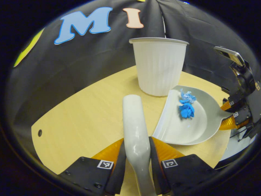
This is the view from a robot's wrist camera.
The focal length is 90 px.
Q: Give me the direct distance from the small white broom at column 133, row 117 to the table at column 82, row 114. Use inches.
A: 9.7
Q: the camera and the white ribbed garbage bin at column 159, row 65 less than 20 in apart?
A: Yes
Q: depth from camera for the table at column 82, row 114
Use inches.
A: 11.3
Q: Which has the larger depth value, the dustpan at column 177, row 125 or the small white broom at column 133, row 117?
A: dustpan
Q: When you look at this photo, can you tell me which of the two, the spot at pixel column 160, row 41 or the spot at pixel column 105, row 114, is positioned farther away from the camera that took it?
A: spot at pixel column 105, row 114
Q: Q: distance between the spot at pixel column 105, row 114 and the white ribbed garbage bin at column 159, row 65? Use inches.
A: 9.5
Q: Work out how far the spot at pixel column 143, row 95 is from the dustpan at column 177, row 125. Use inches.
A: 7.1
